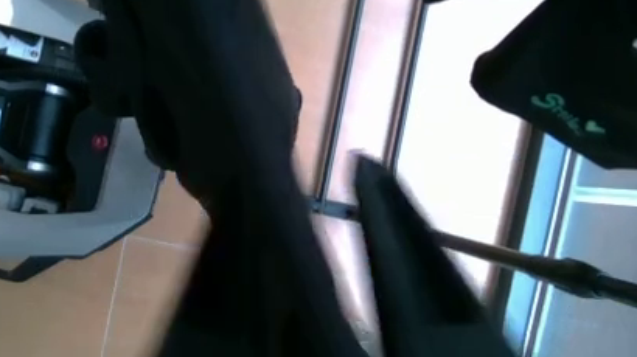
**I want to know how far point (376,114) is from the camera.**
Approximately 1299 millimeters.

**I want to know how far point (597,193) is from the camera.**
Approximately 1330 millimeters.

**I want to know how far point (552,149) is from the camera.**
Approximately 1363 millimeters.

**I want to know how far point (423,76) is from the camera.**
Approximately 1324 millimeters.

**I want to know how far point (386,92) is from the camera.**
Approximately 1303 millimeters.

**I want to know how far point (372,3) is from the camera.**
Approximately 1287 millimeters.

